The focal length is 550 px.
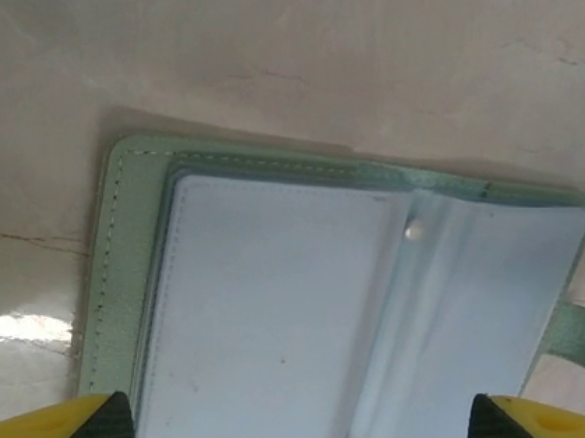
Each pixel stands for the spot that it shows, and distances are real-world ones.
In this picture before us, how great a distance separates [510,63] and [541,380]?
0.13m

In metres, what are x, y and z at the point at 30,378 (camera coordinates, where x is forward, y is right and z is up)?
(0.115, -0.055, -0.034)

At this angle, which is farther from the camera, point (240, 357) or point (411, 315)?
point (411, 315)

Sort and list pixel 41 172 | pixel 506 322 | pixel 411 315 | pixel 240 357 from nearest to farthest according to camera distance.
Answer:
pixel 41 172 → pixel 240 357 → pixel 411 315 → pixel 506 322

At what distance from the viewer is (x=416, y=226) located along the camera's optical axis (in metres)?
0.14

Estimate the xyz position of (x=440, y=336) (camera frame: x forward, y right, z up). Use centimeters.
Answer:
(15.8, 4.3, -3.4)

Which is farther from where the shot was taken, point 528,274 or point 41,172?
point 528,274

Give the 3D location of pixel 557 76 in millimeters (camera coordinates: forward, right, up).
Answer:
(156, 76, 41)

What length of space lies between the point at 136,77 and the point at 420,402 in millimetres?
124

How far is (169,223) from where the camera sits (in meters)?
0.11

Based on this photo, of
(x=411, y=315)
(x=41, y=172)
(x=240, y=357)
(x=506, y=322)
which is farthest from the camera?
(x=506, y=322)

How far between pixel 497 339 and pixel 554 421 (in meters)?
0.10

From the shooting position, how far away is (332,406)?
0.484ft

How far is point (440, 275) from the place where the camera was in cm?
15.0

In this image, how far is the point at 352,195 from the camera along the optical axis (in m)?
0.13

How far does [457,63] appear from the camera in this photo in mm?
138

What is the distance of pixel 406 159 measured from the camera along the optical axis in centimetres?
14.1

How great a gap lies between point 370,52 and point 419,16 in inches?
0.60

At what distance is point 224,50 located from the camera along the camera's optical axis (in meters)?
0.11

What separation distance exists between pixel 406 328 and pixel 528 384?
0.09 metres

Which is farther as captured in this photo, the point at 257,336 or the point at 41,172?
the point at 257,336

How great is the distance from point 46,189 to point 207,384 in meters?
0.06

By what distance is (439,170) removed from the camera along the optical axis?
0.15 meters
